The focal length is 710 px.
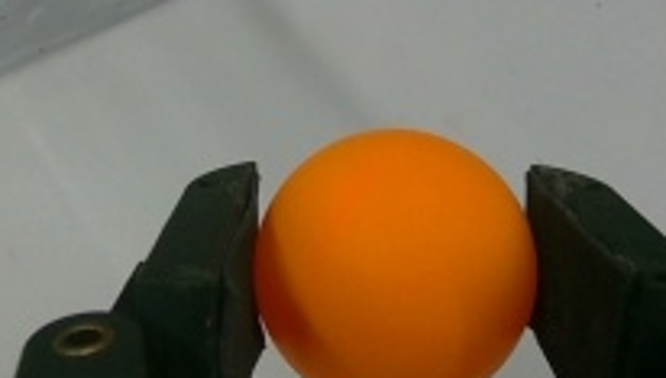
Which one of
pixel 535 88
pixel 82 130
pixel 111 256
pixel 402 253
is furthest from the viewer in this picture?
pixel 535 88

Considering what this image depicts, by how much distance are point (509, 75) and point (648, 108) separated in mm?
55

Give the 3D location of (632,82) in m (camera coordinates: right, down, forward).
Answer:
(0.119, -0.043, 0.278)

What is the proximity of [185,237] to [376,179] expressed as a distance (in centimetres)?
2.3

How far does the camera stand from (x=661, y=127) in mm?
268

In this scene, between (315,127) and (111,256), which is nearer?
(111,256)

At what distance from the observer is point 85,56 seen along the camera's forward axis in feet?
0.876

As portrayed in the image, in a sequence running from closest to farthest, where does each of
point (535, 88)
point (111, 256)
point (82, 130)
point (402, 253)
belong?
point (402, 253) → point (111, 256) → point (82, 130) → point (535, 88)

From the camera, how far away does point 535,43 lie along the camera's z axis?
0.935 ft

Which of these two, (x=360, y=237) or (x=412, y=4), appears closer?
(x=360, y=237)

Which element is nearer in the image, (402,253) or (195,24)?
(402,253)

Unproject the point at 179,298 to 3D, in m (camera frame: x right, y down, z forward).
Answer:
(-0.015, 0.011, 0.071)

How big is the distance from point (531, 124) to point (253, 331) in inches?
7.95

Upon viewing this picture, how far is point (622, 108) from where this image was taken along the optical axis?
27.2 cm

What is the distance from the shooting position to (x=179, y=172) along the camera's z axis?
0.245 metres

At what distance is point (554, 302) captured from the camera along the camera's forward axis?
8.8 centimetres

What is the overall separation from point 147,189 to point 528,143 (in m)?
0.139

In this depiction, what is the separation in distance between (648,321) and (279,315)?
1.60 inches

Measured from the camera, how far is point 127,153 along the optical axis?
0.813 ft

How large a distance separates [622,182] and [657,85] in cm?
5.1

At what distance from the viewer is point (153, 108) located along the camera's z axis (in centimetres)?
25.8

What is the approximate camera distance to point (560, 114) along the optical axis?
26.8 centimetres

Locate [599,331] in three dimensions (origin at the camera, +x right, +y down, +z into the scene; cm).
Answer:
(2.9, 1.6, 7.7)
